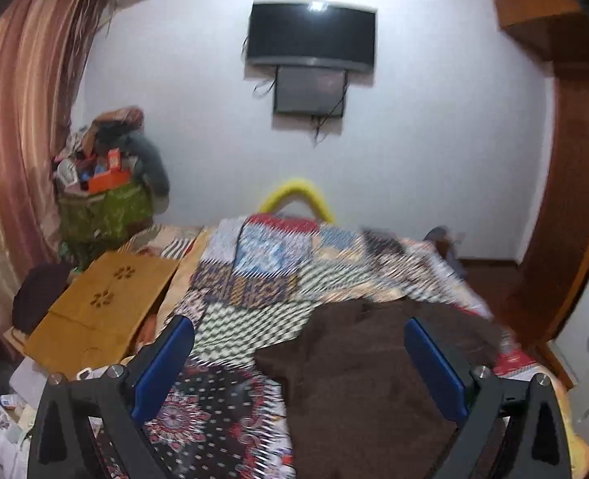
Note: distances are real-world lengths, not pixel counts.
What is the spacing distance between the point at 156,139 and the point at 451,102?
1.950 metres

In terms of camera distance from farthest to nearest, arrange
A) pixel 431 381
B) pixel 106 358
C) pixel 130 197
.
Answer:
pixel 130 197 → pixel 106 358 → pixel 431 381

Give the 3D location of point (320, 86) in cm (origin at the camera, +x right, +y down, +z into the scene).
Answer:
(14.2, -84.3, 120.4)

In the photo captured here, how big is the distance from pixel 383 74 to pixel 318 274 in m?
1.307

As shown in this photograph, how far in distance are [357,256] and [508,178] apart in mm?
1746

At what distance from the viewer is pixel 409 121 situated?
132.5 cm

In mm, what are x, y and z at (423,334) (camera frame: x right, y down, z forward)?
(54, 39, 89)

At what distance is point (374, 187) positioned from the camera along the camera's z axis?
1.518 m

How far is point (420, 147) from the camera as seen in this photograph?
4.562 ft

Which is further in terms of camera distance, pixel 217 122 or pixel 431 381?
pixel 217 122

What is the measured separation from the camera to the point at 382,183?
150.6 cm

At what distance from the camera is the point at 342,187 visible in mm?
1526

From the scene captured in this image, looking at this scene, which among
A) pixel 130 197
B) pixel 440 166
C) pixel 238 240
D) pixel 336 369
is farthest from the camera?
pixel 440 166

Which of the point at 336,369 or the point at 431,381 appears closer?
the point at 431,381

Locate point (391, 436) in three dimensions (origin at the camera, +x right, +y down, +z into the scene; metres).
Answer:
(0.110, 0.226, 0.207)

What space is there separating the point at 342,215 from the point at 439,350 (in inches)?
61.42

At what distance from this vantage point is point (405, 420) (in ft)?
0.762

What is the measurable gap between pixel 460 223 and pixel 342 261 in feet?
4.724

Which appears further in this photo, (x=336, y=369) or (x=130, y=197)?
(x=130, y=197)

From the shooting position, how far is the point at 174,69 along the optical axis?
1.194 metres

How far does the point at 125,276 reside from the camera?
633 millimetres

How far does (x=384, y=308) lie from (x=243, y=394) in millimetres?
298

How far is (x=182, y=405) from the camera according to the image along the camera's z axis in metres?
0.275
